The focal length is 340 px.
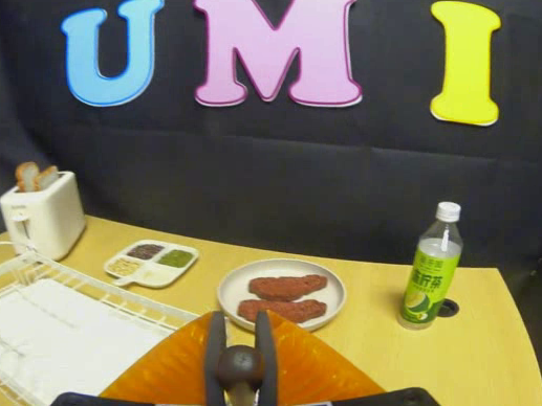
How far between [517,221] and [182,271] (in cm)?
74.4

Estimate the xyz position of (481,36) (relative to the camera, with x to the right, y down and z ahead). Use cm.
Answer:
(45.1, -38.1, 53.1)

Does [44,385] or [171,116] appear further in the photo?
[171,116]

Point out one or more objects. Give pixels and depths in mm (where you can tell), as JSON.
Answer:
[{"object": "small sauce tray", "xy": [152, 263], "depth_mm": 597}, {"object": "green bottle", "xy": [432, 268], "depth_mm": 391}, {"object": "white toaster", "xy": [44, 213], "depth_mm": 551}, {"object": "white wire dish rack", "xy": [37, 323]}, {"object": "wooden table", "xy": [467, 381], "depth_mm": 312}, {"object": "spoon", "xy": [241, 366], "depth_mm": 93}]

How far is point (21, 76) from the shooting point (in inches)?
29.07

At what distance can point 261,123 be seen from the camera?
26.57 inches

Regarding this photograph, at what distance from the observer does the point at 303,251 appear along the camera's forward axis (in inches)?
29.88

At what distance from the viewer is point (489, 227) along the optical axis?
2.210ft

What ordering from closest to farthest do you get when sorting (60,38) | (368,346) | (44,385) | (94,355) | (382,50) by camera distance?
(44,385) < (94,355) < (368,346) < (382,50) < (60,38)

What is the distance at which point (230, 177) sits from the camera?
72.9cm

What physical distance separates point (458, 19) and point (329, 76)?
1.069 feet

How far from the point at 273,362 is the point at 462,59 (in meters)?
0.716

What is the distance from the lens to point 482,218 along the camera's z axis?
66.8 centimetres

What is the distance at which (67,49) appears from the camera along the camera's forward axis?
685mm

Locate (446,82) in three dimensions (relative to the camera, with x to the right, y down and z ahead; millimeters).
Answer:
(357, -267, 584)

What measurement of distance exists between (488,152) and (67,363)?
2.769 ft

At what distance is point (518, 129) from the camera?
589 mm

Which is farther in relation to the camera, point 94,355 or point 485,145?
point 485,145
